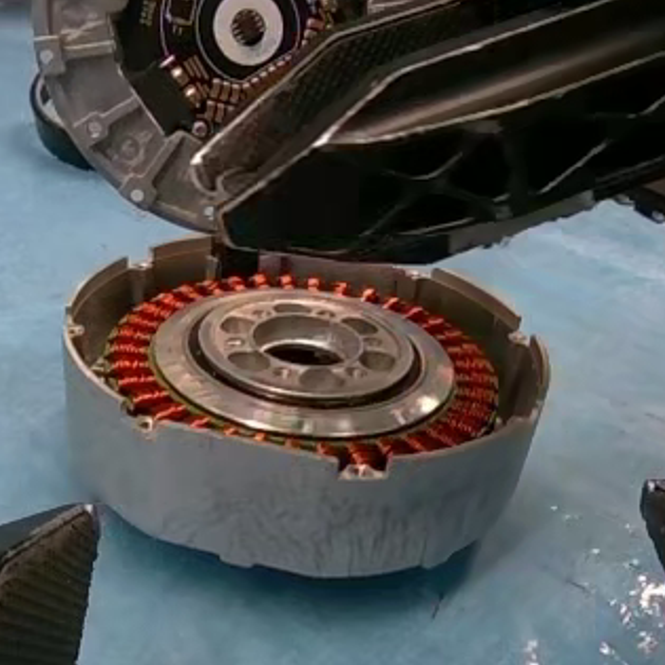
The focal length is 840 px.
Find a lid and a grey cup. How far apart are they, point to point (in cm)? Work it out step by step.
Lid: at (226, 26), depth ≈ 17.1 cm
Grey cup: at (294, 507), depth ≈ 12.4 cm
Gap in the image plane ≈ 9.5 cm
Depth gap = 17.1 − 12.4 = 4.7 cm
Straight-line distance = √(gap in the image plane² + depth gap²) = √(9.5² + 4.7²) = 10.6 cm
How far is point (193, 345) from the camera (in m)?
0.16
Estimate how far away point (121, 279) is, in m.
0.17
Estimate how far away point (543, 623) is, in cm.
14.4
